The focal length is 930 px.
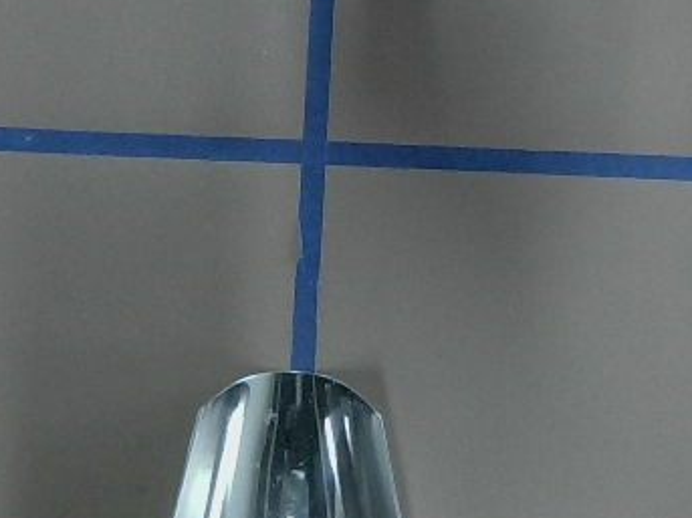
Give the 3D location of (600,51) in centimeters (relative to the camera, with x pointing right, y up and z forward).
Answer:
(10.6, 8.7, 38.5)

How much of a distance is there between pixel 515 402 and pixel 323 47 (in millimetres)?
166

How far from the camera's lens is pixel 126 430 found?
38.1 centimetres

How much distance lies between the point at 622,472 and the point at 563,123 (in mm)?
143

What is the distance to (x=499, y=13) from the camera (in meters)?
0.386

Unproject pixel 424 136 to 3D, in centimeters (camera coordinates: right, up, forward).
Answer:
(3.3, 5.1, 38.4)

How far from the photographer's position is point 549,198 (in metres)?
0.383

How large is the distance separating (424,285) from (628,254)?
8.4 cm

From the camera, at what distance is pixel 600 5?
386mm

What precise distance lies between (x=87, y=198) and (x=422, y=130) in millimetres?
141

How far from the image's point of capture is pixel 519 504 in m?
0.380

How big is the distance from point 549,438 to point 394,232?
10.3 cm

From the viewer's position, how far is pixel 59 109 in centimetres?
38.5

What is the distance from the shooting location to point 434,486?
38.1 cm

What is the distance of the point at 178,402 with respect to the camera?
38.1 centimetres

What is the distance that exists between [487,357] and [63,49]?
21.7 centimetres

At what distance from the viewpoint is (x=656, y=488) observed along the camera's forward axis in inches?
14.94

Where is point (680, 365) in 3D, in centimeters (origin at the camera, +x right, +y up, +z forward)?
(13.5, -4.3, 38.1)
